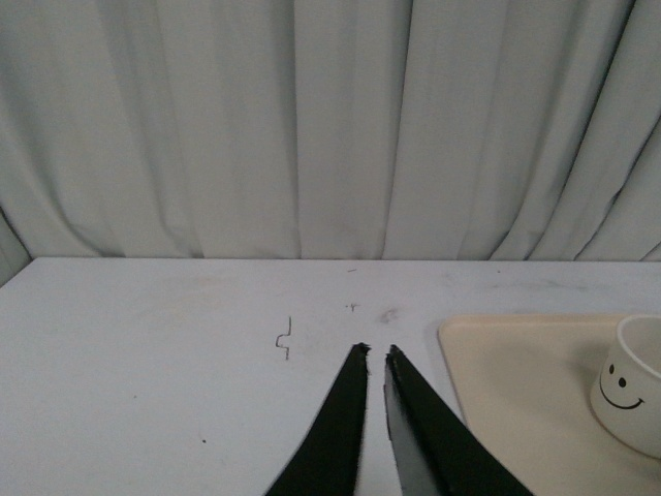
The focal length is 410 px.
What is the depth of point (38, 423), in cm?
37.0
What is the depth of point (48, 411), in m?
0.38
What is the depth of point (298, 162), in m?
0.50
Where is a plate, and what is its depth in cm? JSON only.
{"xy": [516, 373], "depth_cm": 42.7}
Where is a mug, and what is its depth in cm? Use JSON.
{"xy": [632, 385], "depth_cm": 32.7}
